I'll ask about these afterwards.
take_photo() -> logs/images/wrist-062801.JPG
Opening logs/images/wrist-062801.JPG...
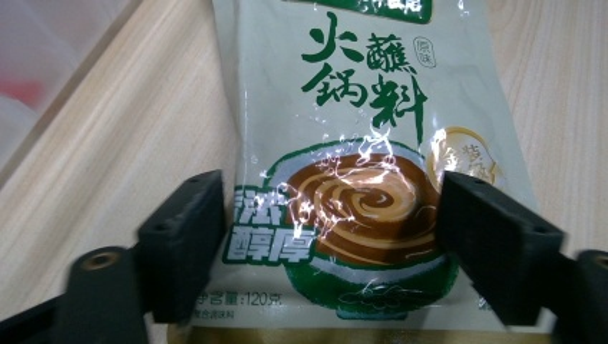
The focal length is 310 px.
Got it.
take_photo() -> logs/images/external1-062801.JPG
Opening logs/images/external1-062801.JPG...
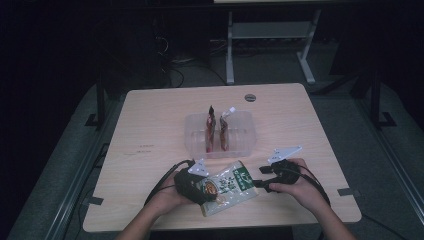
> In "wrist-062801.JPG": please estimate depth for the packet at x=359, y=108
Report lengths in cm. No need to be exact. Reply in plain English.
Depth: 11 cm.
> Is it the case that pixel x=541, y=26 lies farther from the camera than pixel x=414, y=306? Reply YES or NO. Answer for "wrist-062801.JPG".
YES
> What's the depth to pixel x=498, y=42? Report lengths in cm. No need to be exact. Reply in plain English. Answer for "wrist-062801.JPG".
Looks like 14 cm.
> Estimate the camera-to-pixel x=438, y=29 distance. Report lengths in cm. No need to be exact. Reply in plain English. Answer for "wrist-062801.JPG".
Its depth is about 14 cm.
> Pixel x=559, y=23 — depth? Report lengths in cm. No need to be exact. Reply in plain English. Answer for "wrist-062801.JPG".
About 15 cm from the camera.
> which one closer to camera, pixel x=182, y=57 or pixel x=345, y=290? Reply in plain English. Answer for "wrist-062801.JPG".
Pretty sure it's pixel x=345, y=290.
